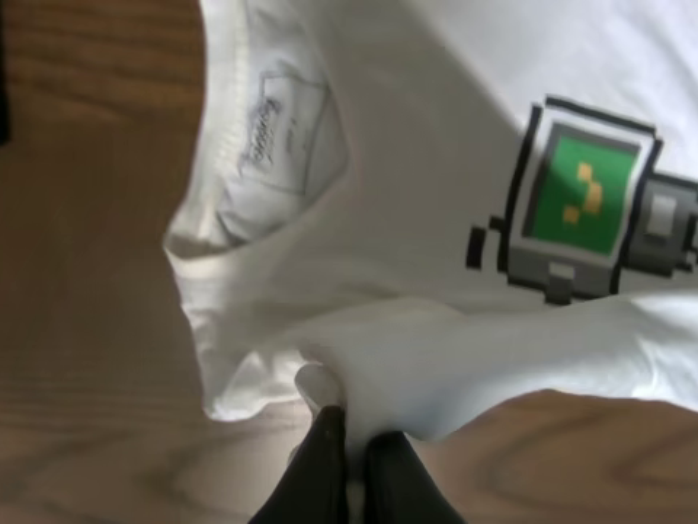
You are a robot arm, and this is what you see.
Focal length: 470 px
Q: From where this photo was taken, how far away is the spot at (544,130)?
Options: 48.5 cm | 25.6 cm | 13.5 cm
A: 25.6 cm
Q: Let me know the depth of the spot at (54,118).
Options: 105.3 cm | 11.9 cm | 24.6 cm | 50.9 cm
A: 24.6 cm
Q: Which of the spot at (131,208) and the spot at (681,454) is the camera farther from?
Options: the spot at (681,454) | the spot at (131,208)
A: the spot at (681,454)
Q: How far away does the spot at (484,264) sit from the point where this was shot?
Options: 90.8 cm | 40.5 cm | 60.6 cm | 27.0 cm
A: 27.0 cm
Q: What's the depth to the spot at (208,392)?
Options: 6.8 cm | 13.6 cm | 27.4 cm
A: 27.4 cm
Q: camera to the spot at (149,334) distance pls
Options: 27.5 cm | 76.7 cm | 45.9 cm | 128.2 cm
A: 27.5 cm
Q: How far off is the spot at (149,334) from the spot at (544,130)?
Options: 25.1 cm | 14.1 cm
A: 25.1 cm
